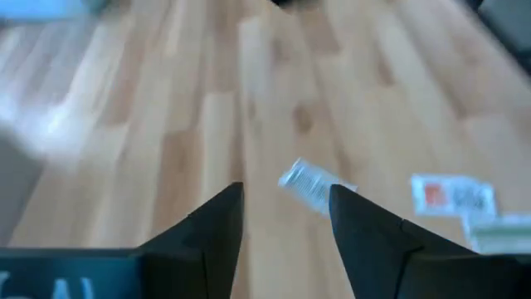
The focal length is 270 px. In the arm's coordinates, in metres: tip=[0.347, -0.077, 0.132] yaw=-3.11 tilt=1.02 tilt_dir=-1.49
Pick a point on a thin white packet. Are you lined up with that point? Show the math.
Thin white packet: at (449, 195)
Spot straight below the gripper: (292, 276)
Error right in the picture ≈ 0.139 m
Error up in the picture ≈ 0.061 m
Picture right, in the arm's axes = (cos(yaw), sin(yaw)) = (cos(-3.11), sin(-3.11)) = (-1.000, -0.032)
Picture up, in the arm's axes = (-sin(yaw), cos(yaw)) = (0.032, -1.000)
Move = error right × picture right + error up × picture up = 0.139 × (-1.000, -0.032) + 0.061 × (0.032, -1.000) = (-0.137, -0.065) m
Target = tip + move = (0.347, -0.077) + (-0.137, -0.065) = (0.210, -0.142) m
Length of the move = √((-0.137)² + (-0.065)²) = 0.152 m
Lined up (within 0.02 m)? 0.152 ≥ 0.02, so no
